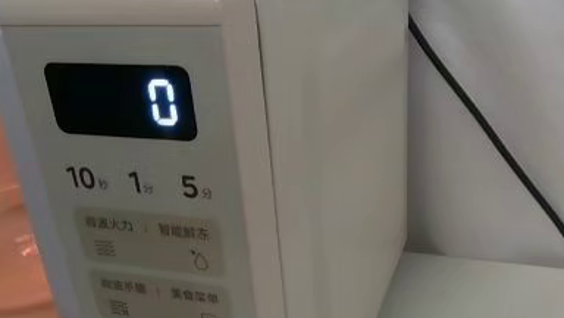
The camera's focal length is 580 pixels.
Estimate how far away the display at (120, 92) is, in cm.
19.6
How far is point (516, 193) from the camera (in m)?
0.480
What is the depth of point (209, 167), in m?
0.187
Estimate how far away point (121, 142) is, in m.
0.191
